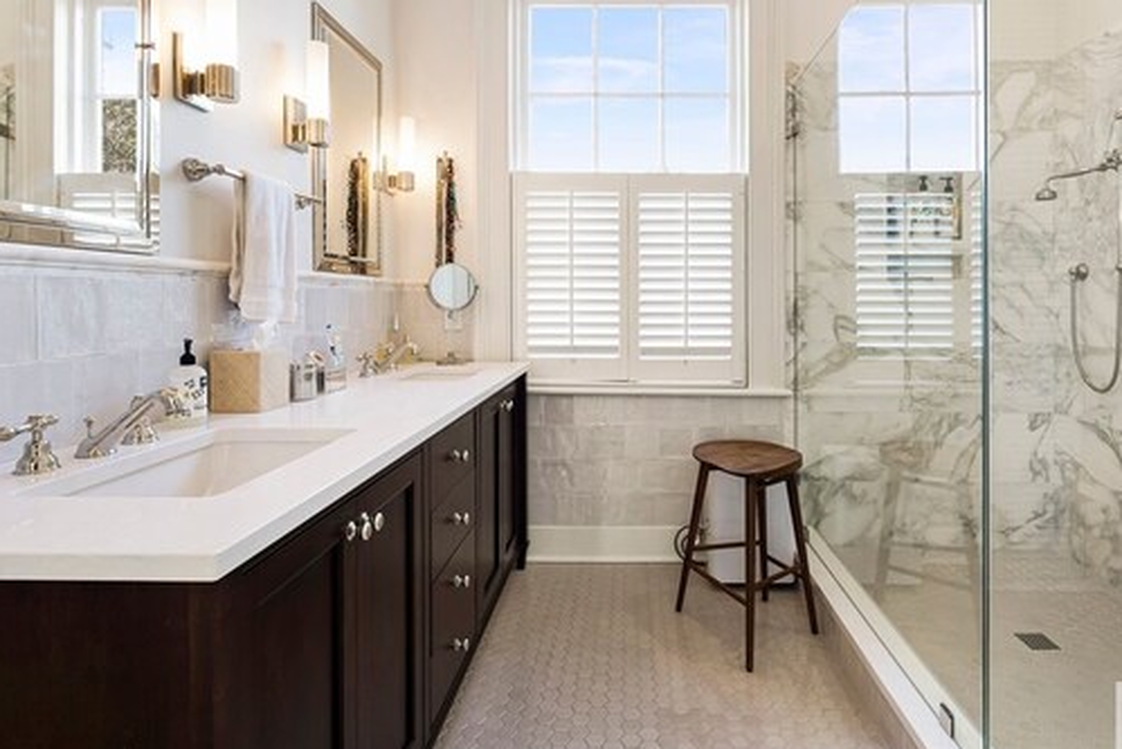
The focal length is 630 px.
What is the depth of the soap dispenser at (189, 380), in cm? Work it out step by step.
Edge pixels: (185, 337), (191, 421)
Physical size ≈ 18.3 cm
Size in pixels = sqrt((191 - 185)^2 + (421 - 337)^2) = 84 px
Depth = focal length * physical size / size in pixels = 630 * 18.3 / 84 = 137.2 cm
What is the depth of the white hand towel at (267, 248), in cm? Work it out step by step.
Edge pixels: (263, 176), (262, 322)
Physical size ≈ 36.8 cm
Size in pixels = sqrt((263 - 262)^2 + (322 - 176)^2) = 146 px
Depth = focal length * physical size / size in pixels = 630 * 36.8 / 146 = 158.8 cm
